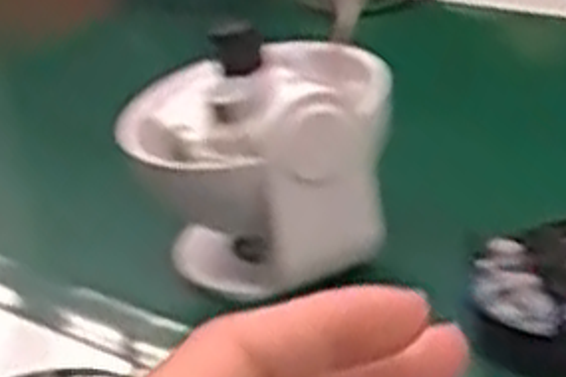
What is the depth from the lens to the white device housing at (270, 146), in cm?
58.5
